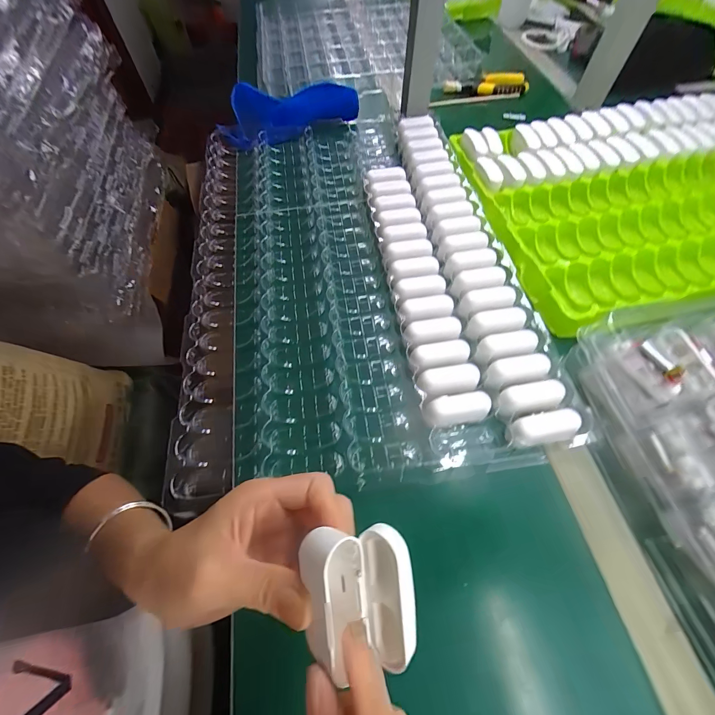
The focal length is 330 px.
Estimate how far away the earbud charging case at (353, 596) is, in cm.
15.4
